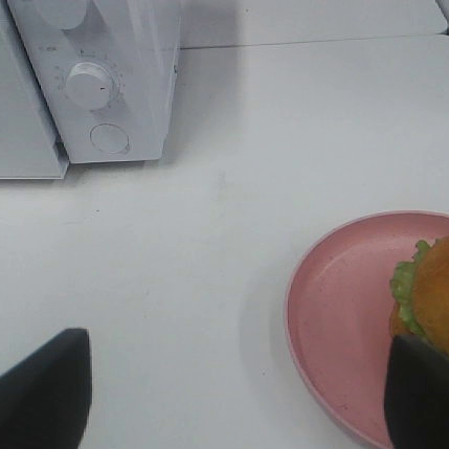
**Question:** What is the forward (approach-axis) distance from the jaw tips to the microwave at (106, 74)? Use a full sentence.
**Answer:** Ignoring sideways offset, the microwave at (106, 74) is ahead of the fingertips along the tool axis by 35.6 centimeters.

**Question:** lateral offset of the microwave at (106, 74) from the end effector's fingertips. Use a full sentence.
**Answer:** The left/right gap between the gripper fingers and the microwave at (106, 74) measures 10.7 centimeters to the left.

